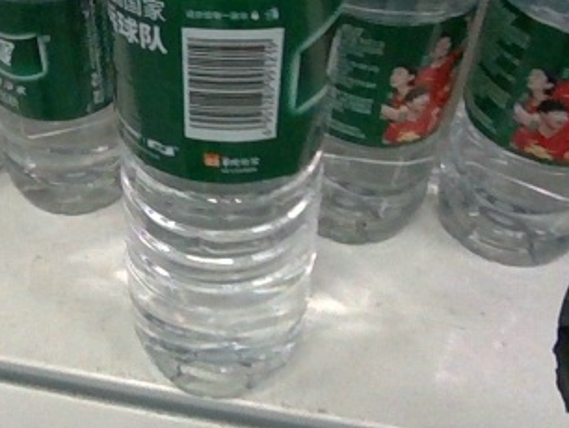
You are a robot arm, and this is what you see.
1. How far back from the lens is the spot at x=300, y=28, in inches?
The camera is 6.4 inches from the spot at x=300, y=28.
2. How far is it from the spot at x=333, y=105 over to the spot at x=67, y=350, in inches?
My estimate is 5.4 inches.
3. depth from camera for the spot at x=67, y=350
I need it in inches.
It's roughly 11.2 inches from the lens.
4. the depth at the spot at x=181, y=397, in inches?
Somewhere near 10.9 inches.
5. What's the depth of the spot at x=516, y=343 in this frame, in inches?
I'd say 12.1 inches.
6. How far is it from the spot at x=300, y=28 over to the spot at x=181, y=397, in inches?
I get 6.5 inches.
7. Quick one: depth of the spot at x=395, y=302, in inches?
The camera is 12.4 inches from the spot at x=395, y=302.
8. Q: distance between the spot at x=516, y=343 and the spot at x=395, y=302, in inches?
~1.8 inches
